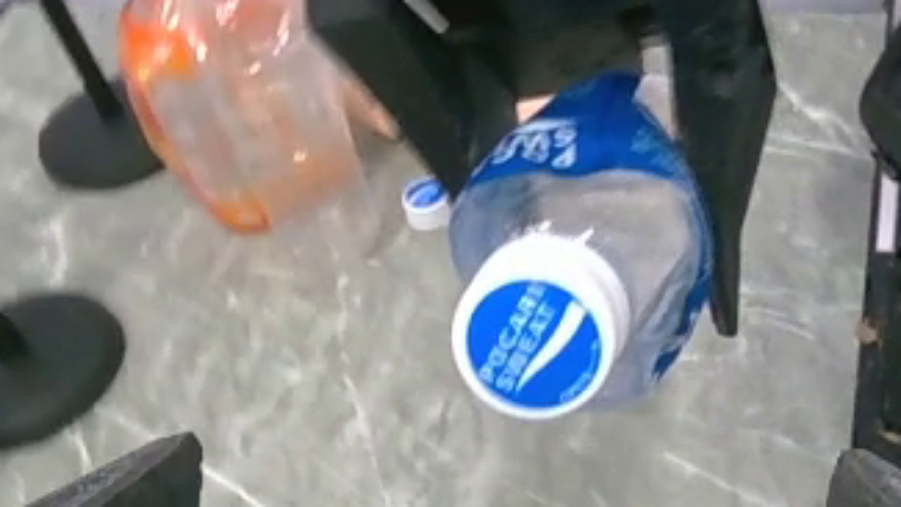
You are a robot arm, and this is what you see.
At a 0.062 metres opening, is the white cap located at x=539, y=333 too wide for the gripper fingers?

no

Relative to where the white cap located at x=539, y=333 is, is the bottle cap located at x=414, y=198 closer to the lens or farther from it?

farther

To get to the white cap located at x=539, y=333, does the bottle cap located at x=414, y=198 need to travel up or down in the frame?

down

